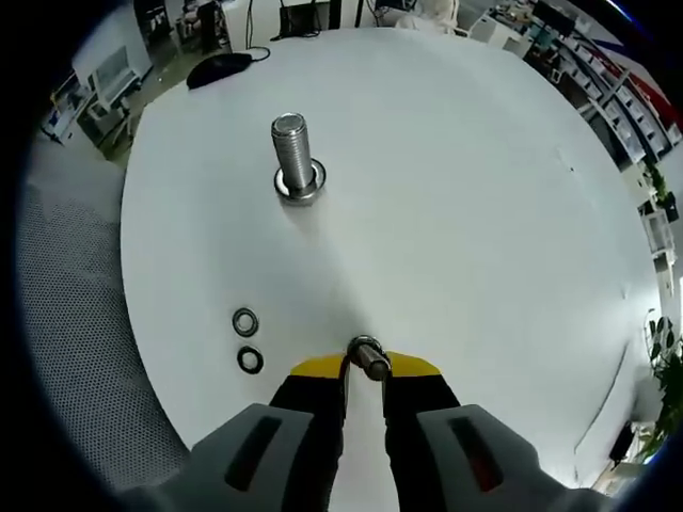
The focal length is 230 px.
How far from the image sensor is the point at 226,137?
0.575 feet

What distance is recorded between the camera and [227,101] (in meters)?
0.194

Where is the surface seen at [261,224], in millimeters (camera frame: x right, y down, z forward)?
(-66, -22, 151)

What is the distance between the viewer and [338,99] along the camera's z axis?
0.198m

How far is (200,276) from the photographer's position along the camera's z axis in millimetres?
136

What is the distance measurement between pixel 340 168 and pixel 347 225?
0.168 ft

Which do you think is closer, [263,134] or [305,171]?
[305,171]

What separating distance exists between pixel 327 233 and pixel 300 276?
0.035 metres

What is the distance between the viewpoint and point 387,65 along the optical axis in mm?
235

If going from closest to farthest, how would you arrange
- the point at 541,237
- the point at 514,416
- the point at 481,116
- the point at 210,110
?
1. the point at 514,416
2. the point at 541,237
3. the point at 210,110
4. the point at 481,116

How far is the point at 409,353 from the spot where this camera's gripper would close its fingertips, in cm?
2.5

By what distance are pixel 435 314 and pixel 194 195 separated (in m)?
0.214

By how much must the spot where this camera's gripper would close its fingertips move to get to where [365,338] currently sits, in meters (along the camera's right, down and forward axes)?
(-0.005, -0.003, 0.006)

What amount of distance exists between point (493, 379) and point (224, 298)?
0.670 feet

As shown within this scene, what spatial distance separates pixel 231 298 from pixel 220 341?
0.032 metres

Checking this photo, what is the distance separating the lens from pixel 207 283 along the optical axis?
13.5 cm

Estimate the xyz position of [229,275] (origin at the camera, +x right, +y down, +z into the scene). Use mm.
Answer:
(-86, 14, 138)

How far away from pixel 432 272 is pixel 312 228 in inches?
3.48

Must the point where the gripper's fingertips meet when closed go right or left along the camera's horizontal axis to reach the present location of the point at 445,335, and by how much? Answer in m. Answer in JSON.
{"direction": "right", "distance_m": 0.050}

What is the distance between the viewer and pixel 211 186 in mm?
158

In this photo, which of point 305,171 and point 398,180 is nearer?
point 305,171

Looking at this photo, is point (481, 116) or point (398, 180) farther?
point (481, 116)

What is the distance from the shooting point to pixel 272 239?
0.485 ft

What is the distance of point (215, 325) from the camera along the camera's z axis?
0.127m

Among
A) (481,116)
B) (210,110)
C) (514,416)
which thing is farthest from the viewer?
(481,116)

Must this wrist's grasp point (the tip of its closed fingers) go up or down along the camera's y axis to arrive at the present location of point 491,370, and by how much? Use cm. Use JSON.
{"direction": "down", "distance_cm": 3.1}

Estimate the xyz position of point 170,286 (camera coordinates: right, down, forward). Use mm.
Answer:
(-144, 24, 131)
